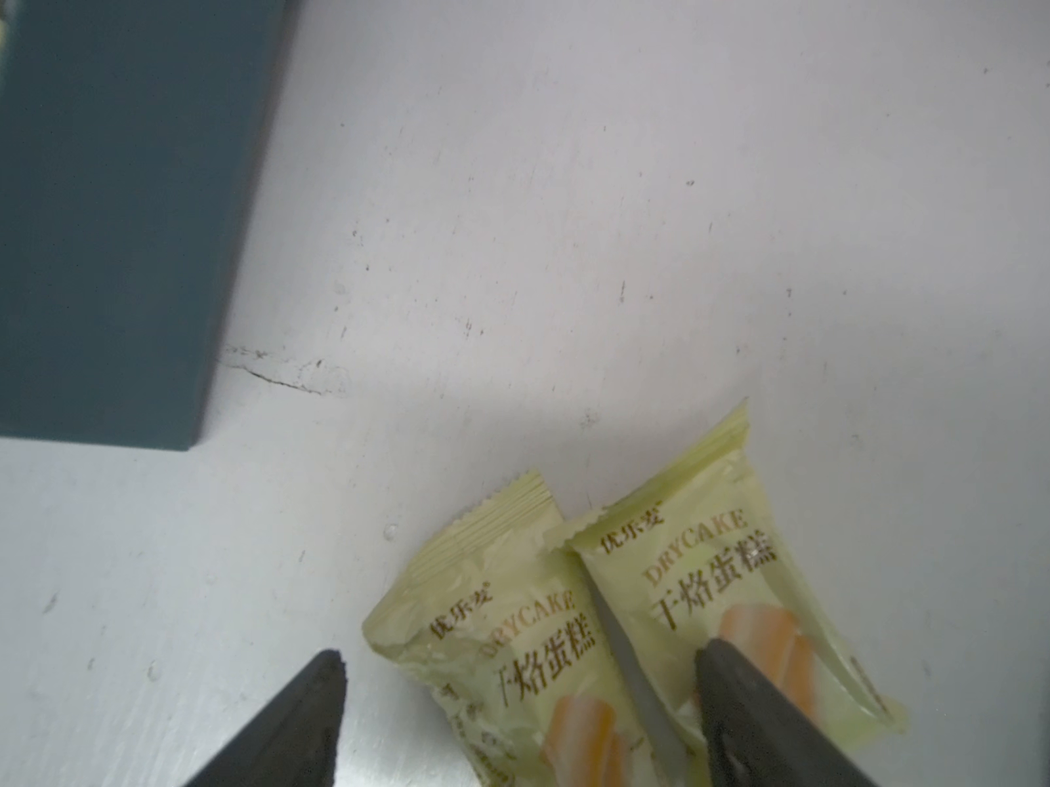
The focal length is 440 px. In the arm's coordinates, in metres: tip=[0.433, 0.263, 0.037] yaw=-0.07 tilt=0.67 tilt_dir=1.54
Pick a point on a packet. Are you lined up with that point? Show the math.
Packet: at (485, 621)
Going straight down, the gripper lands at: (510, 663)
Error right in the picture ≈ -0.005 m
Error up in the picture ≈ 0.008 m
Picture right, in the arm's axes = (cos(yaw), sin(yaw)) = (cos(-0.07), sin(-0.07)) = (0.998, -0.070)
Picture up, in the arm's axes = (-sin(yaw), cos(yaw)) = (0.070, 0.998)
Move = error right × picture right + error up × picture up = -0.005 × (0.998, -0.070) + 0.008 × (0.070, 0.998) = (-0.004, 0.008) m
Target = tip + move = (0.433, 0.263) + (-0.004, 0.008) = (0.429, 0.271) m
Length of the move = √((-0.004)² + 0.008²) = 0.009 m
Lined up (within 0.02 m)? 0.009 < 0.02, so yes
